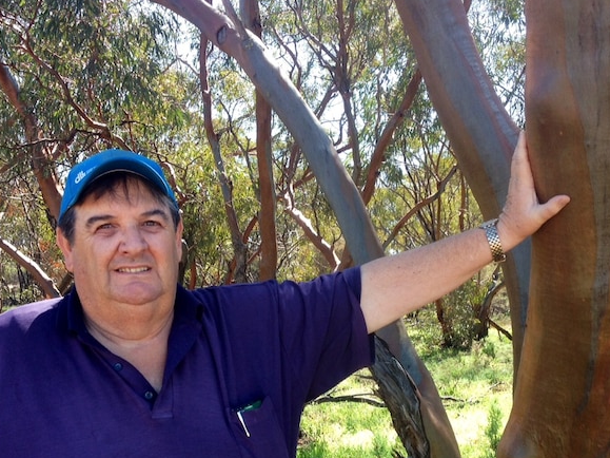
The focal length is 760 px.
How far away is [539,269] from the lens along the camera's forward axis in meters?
1.38

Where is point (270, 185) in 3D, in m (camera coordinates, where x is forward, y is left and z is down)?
(5.94, 0.27, -0.34)

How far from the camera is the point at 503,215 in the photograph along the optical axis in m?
1.49

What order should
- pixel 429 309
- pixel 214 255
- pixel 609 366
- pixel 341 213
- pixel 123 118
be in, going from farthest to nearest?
pixel 429 309
pixel 214 255
pixel 123 118
pixel 341 213
pixel 609 366

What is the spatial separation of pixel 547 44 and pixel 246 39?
9.94 feet

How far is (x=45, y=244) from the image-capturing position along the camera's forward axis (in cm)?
1439

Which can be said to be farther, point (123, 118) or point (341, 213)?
point (123, 118)

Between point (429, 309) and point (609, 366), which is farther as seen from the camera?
point (429, 309)

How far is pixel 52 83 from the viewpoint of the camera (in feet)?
24.2

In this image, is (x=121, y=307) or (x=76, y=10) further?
(x=76, y=10)

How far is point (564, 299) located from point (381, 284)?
1.39 ft

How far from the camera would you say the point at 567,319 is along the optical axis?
1.32 meters

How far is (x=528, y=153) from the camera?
1385 millimetres

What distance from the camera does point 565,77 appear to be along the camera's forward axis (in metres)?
1.23

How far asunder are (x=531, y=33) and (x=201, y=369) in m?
0.86

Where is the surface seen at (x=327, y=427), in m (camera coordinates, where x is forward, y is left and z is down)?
(7.43, -0.22, 1.94)

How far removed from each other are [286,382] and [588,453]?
581mm

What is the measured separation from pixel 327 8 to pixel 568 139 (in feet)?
30.0

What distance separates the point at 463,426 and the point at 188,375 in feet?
19.8

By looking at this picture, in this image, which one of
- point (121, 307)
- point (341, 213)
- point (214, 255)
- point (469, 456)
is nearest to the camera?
point (121, 307)

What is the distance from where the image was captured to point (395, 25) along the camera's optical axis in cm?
1026

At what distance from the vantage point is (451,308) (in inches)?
544

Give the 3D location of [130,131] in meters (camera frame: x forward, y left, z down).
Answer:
(7.62, 1.75, -0.97)
